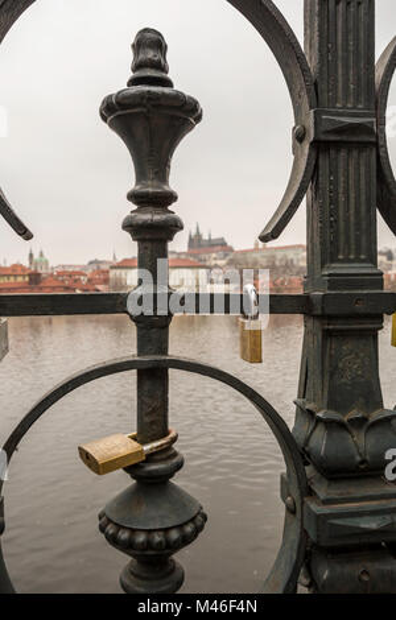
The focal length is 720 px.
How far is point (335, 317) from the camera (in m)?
0.536
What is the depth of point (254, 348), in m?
0.537
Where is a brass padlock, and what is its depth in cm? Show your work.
Location: (119, 451)
Endpoints: (81, 458), (176, 439)
Apparent span = √((176 − 81)² + (458 − 439)²) = 97 px
Real span ≈ 6.9 cm
Depth = focal length × real span ÷ apparent span = 720 × 6.9 ÷ 97 = 51.2 cm
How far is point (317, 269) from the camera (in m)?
0.549
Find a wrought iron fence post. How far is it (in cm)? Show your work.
Location: (151, 227)
Endpoints: (151, 29), (155, 591)
Apparent span = √((155 − 151)² + (591 − 29)²) = 562 px
Real span ≈ 41.5 cm
Depth = focal length × real span ÷ apparent span = 720 × 41.5 ÷ 562 = 53.2 cm
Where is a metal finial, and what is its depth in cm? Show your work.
Location: (149, 60)
Endpoints: (148, 28), (152, 85)
Apparent span = √((152 − 148)² + (85 − 28)²) = 57 px
Real span ≈ 4.2 cm
Depth = focal length × real span ÷ apparent span = 720 × 4.2 ÷ 57 = 53.1 cm
